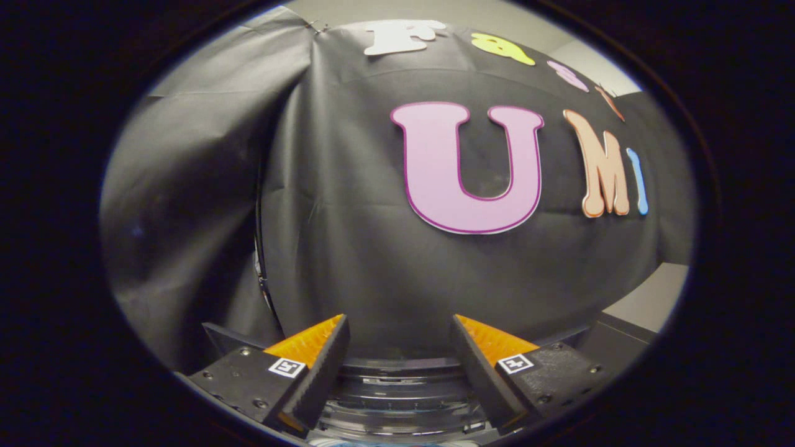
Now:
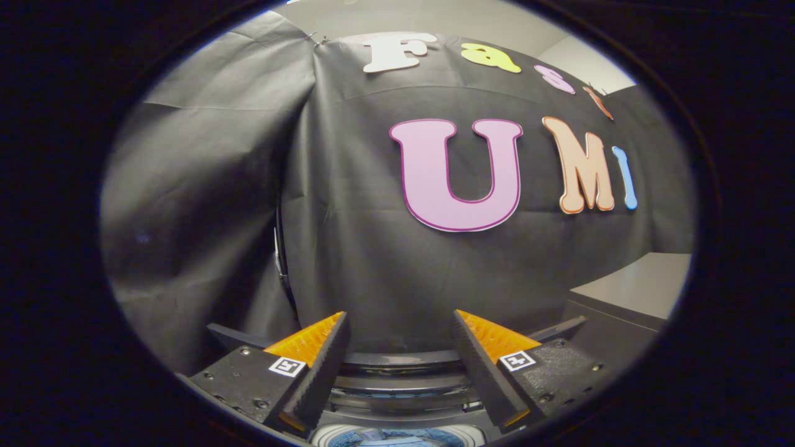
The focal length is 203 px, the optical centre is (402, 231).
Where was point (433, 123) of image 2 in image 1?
[443, 107]
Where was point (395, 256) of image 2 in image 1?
[392, 261]
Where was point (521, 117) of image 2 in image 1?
[540, 108]
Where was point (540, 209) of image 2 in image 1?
[560, 211]
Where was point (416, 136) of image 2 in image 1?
[422, 121]
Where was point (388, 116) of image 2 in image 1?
[390, 99]
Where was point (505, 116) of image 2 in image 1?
[524, 105]
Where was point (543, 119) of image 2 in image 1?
[564, 111]
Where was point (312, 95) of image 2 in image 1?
[304, 78]
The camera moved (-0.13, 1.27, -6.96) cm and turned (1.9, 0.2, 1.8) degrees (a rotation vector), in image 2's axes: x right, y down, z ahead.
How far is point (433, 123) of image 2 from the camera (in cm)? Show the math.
In image 1: (443, 107)
Lens distortion: too large to triangulate
Depth ≈ 40.5 cm
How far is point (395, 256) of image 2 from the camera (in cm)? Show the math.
In image 1: (392, 261)
Lens distortion: small
Corrected for the turn = (392, 261) rotated by (-1.9, -0.2, -1.8) degrees = (392, 268)
Disparity in y = 268 - 256 = 12 px
Pixels from centre = 268 - 231 = 37 px
Depth = (focal length × move down - pixels from centre × move ahead) / disparity = (203 × 1.27 - 37 × (-6.96)) / 12 = (257.81 - (-257.52)) / 12 = 515.33 / 12 = 42.9 cm
